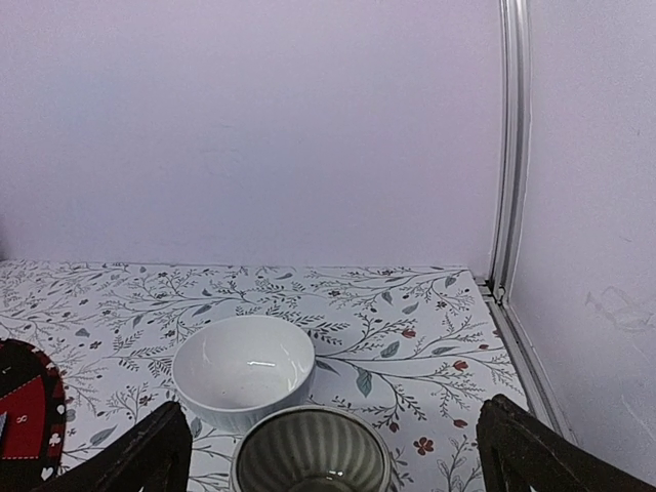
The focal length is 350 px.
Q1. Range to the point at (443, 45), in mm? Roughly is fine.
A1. 396

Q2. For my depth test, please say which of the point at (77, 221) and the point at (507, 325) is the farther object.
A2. point at (77, 221)

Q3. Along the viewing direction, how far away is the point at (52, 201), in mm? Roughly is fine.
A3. 566

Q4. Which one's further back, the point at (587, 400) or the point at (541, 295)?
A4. point at (541, 295)

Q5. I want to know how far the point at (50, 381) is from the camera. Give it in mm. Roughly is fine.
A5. 293

